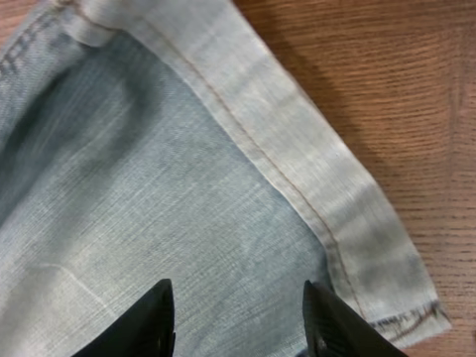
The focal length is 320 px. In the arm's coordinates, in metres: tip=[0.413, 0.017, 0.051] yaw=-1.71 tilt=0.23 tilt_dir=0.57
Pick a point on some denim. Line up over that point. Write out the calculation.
Denim: pixel (144, 163)
Going straight down, the gripper lands at: (265, 220)
Error right in the image ≈ -0.060 m
Error up in the image ≈ 0.025 m
Image right, in the arm's axes = (cos(yaw), sin(yaw)) = (cos(-1.71), sin(-1.71)) = (-0.139, -0.990)
Image up, in the arm's axes = (-sin(yaw), cos(yaw)) = (0.990, -0.139)
Move = error right * image right + error up * image up = -0.060 * (-0.139, -0.990) + 0.025 * (0.990, -0.139) = (0.033, 0.056) m
Goal = tip + move = (0.413, 0.017) + (0.033, 0.056) = (0.446, 0.073) m
Length of the move = sqrt(0.033^2 + 0.056^2) = 0.065 m
Lined up already (within 0.02 m)? 0.065 >= 0.02, so no
